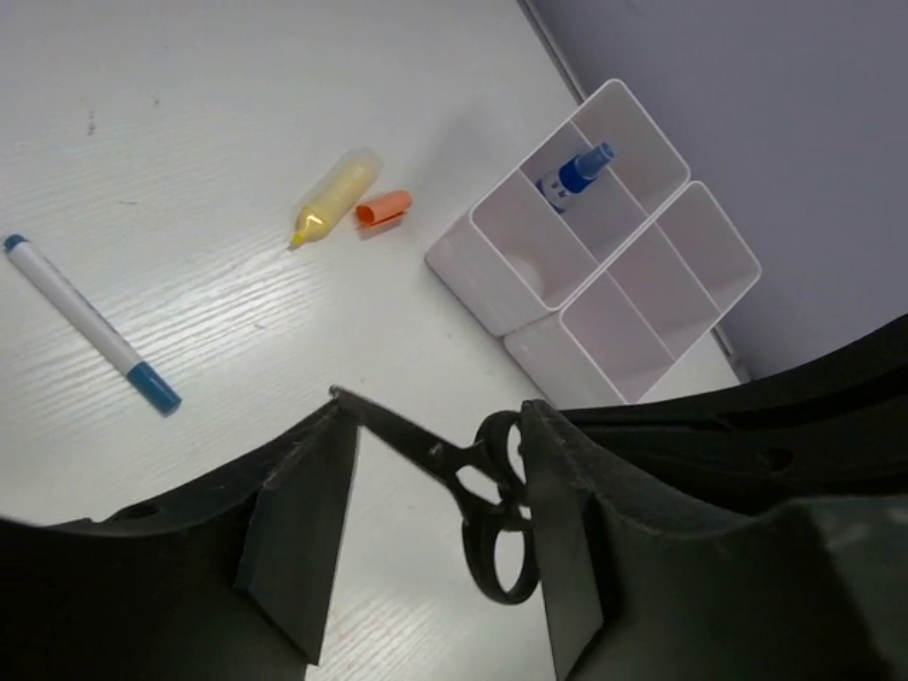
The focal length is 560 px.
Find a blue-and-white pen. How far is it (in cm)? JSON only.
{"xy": [20, 248], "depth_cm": 29.4}
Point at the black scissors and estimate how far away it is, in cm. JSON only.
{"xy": [487, 518], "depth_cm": 15.0}
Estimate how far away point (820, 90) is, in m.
0.498
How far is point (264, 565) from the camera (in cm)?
8.0
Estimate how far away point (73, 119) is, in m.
0.328
